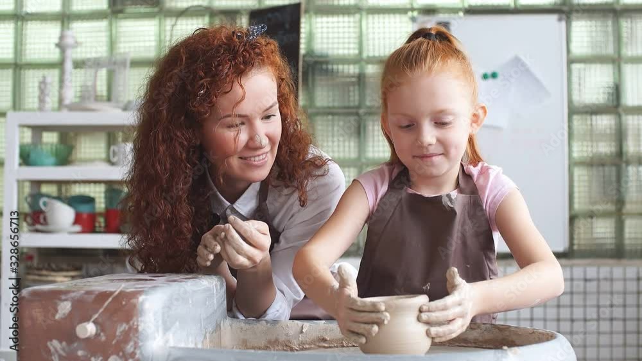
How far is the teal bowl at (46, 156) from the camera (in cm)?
290.4
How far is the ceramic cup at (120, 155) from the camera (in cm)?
286.1
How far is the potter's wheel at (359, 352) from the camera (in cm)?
95.1
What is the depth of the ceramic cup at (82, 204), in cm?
290.6
